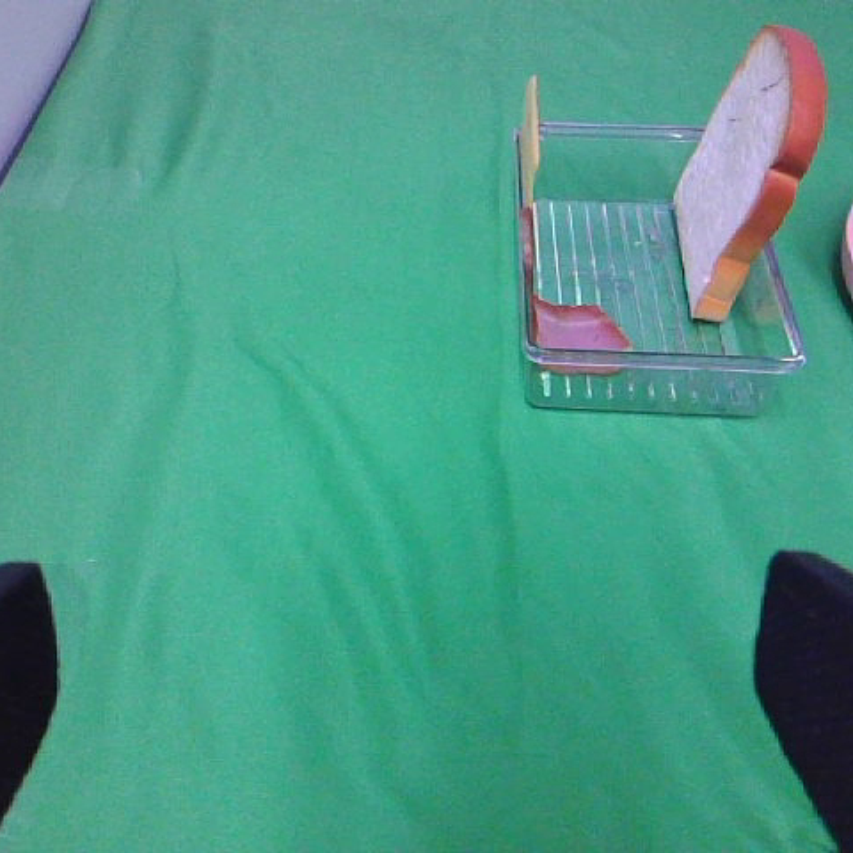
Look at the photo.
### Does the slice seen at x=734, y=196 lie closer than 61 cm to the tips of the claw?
yes

